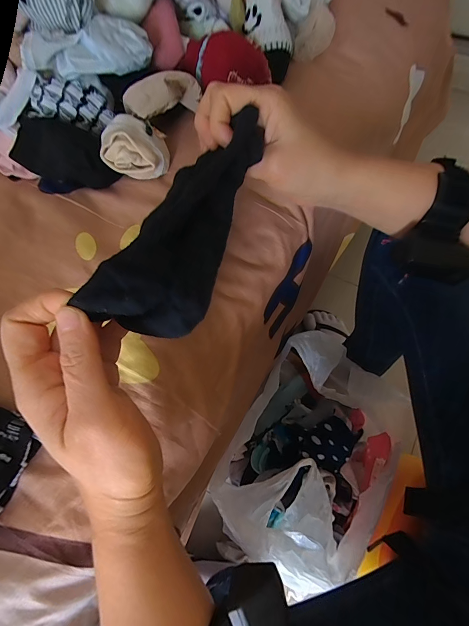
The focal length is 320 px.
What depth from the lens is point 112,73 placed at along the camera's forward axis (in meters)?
0.335

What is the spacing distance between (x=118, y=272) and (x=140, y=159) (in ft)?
0.692

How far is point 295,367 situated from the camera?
0.672 m

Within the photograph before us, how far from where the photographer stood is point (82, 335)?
163 millimetres

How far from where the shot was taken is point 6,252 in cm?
31.3

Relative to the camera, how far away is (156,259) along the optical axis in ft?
0.602

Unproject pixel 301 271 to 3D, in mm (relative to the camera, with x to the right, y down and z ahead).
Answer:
(79, -49, 381)

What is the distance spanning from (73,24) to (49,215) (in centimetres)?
19.3

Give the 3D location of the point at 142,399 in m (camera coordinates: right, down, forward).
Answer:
(-0.074, 0.070, 0.258)

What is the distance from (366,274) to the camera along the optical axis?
429 mm

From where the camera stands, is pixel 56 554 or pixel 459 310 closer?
pixel 56 554

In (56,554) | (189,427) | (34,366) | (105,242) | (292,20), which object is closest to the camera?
(34,366)

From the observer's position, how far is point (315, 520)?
0.437 metres

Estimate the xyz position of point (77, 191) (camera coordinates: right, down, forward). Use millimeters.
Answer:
(-175, -135, 355)

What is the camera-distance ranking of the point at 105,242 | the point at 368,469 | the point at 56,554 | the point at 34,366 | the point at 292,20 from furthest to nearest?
the point at 368,469, the point at 292,20, the point at 105,242, the point at 56,554, the point at 34,366

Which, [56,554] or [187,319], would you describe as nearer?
[187,319]

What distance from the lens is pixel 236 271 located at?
310mm

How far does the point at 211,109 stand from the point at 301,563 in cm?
52.8

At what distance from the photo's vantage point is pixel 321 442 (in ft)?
1.708

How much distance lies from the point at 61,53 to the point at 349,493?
2.343 feet

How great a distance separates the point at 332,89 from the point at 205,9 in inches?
7.24

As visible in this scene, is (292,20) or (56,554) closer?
(56,554)

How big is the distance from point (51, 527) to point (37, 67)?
15.98 inches
